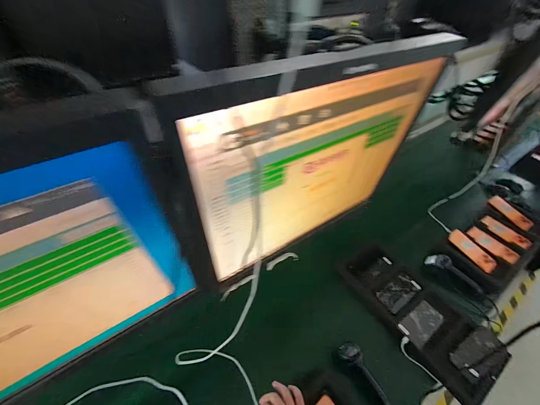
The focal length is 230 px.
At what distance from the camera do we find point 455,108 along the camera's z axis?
710 mm

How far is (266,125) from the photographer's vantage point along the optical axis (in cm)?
20.7

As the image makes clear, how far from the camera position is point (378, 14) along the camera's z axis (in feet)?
1.265

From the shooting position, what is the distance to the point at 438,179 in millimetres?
882

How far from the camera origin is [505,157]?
1238mm

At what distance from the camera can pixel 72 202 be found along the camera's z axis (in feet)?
0.491

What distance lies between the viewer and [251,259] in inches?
13.94

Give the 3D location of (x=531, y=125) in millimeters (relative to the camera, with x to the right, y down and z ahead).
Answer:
(1294, -383, 1164)

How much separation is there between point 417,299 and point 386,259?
15.2cm

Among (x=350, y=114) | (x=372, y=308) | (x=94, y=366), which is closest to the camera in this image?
(x=350, y=114)

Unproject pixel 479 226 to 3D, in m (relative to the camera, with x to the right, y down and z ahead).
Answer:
(0.907, 0.104, 1.017)

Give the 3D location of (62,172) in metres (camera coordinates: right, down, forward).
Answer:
(-0.118, -0.017, 0.133)

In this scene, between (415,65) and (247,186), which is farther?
(415,65)

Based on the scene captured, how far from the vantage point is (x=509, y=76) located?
587 millimetres

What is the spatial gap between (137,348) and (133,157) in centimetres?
50.6

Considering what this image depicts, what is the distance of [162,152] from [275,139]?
101mm

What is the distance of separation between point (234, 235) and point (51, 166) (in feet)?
0.626

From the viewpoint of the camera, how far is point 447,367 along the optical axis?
660 mm

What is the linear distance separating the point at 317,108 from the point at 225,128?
99 millimetres

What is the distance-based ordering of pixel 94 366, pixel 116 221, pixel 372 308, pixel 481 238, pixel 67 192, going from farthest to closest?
1. pixel 481 238
2. pixel 372 308
3. pixel 94 366
4. pixel 116 221
5. pixel 67 192

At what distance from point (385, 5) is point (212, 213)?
17.14 inches

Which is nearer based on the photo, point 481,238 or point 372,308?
point 372,308

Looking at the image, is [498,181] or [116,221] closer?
[116,221]
